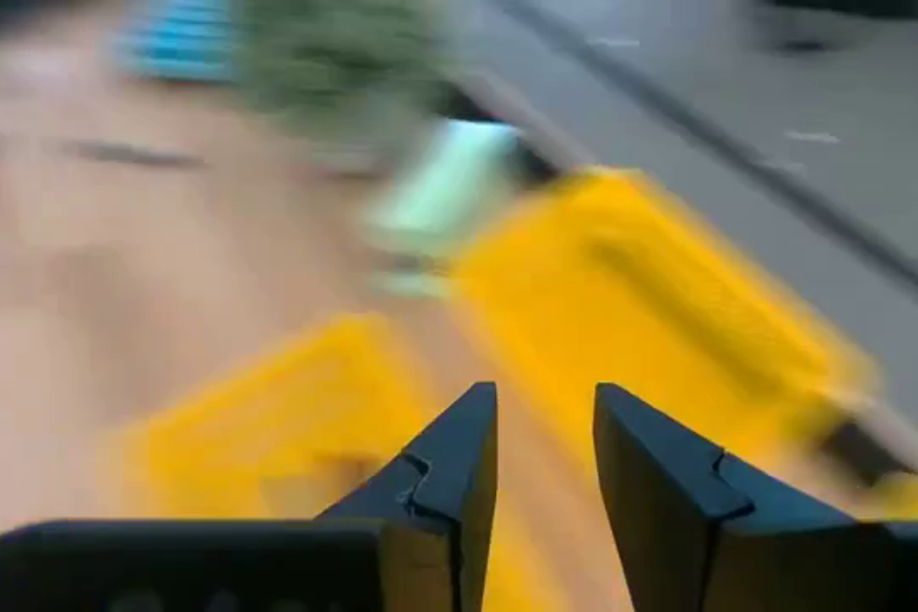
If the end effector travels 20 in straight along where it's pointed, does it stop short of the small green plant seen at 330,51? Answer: no
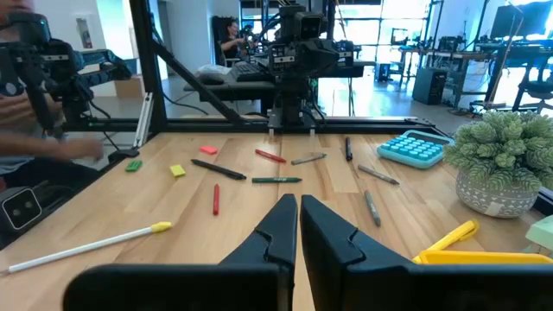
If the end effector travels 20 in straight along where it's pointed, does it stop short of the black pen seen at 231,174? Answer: no
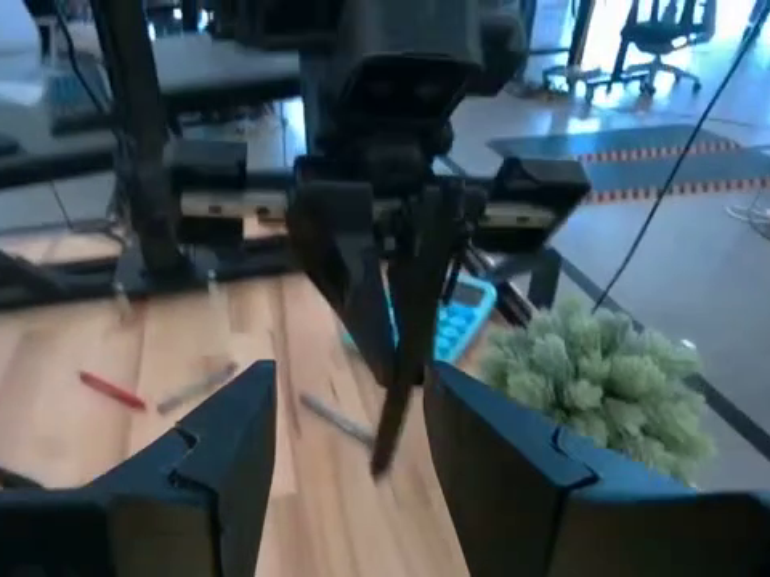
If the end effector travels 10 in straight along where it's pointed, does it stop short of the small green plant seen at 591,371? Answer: no
